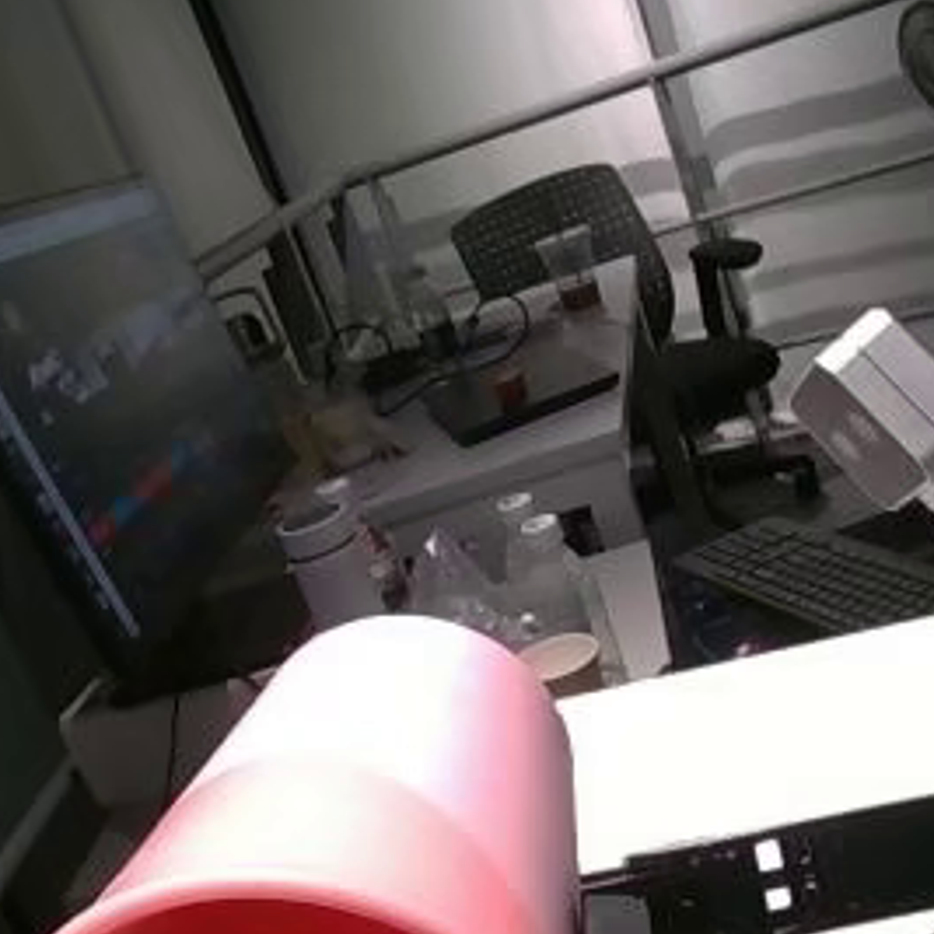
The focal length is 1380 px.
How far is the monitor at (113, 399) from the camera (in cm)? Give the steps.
Physical span: about 36.6 cm
Opposite edges: (3, 210), (215, 573)
Span in pixels = sqrt((215 - 3)^2 + (573 - 210)^2) = 420 px
Distance = focal length * physical span / span in pixels = 1380 * 36.6 / 420 = 120.3 cm
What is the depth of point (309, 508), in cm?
125.7
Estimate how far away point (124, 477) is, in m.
1.172
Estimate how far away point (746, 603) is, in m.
1.429
